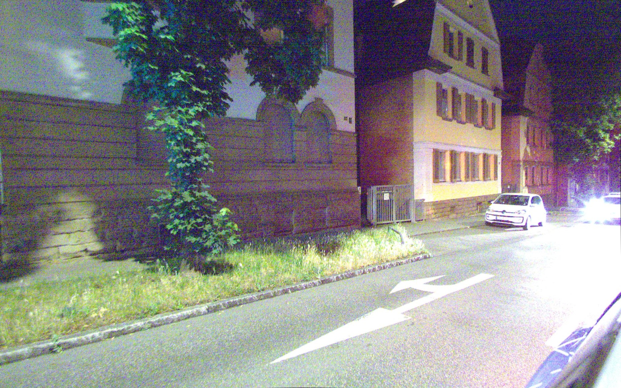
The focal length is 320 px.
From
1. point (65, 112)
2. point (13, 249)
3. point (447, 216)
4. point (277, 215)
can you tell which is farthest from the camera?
point (447, 216)

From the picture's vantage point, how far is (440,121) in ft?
50.3

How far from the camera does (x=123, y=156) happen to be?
6.72 meters

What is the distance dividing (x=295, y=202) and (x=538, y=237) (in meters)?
8.36

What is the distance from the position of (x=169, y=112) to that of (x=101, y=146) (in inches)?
112

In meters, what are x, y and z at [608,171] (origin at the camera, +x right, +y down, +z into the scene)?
(45.72, -2.70, 48.55)

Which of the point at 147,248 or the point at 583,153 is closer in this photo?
the point at 147,248

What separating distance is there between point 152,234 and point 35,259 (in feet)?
6.47

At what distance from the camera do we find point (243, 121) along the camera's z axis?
8.53 m

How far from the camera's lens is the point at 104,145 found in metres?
6.49

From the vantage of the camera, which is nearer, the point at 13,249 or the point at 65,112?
the point at 13,249

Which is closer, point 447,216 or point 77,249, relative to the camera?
point 77,249

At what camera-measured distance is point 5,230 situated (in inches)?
218

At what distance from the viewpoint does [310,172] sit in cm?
1007

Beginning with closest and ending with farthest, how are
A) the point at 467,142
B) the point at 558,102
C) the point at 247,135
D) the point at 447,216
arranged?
the point at 247,135 → the point at 447,216 → the point at 467,142 → the point at 558,102

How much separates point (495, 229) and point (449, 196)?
375 centimetres

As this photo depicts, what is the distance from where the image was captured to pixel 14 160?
5.62m

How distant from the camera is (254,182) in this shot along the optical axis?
28.8ft

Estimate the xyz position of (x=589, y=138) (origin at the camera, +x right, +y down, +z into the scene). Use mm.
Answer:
(19016, -3317, 21560)

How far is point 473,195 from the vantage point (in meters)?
17.9

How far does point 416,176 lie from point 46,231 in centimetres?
1357

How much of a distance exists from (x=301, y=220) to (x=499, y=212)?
929cm

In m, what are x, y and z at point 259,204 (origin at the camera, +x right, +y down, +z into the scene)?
(-1.28, 0.39, 8.82)
